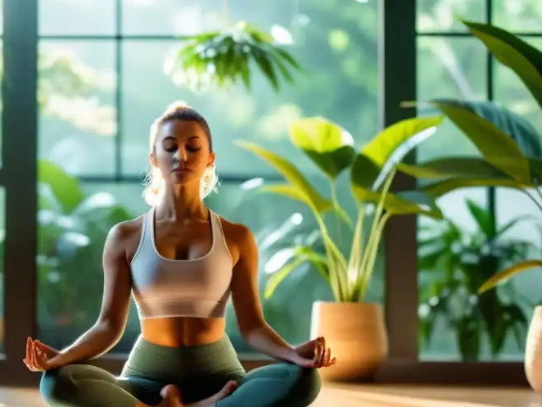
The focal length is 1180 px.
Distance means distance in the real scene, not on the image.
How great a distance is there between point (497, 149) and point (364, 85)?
156 cm

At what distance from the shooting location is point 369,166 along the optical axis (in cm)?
544

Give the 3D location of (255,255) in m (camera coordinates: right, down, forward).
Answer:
(-0.04, 0.15, 3.46)

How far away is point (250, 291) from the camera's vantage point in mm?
3427

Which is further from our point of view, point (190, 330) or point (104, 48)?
point (104, 48)

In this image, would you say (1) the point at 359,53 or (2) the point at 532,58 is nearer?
(2) the point at 532,58

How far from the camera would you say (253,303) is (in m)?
3.40

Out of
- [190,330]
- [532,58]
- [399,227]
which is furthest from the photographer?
[399,227]

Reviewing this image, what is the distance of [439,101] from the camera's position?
463 cm

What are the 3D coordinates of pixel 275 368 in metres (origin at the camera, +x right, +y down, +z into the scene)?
(0.01, 0.44, 3.16)

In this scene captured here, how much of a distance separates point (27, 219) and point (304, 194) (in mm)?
1346

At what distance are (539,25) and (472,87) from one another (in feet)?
1.42

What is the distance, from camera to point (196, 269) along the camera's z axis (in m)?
3.33

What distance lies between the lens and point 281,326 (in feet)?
19.7

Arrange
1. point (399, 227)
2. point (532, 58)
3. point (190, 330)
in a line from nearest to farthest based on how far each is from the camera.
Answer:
point (190, 330), point (532, 58), point (399, 227)

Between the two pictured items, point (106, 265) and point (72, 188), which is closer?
point (106, 265)

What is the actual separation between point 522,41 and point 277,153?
6.00 feet

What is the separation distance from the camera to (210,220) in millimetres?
3466

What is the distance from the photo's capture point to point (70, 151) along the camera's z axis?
6.00 meters

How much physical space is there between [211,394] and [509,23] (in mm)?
3181

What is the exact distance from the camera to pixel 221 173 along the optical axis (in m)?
6.07

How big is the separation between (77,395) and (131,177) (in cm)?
295

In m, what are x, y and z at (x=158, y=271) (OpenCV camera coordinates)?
(-0.32, 0.19, 3.32)
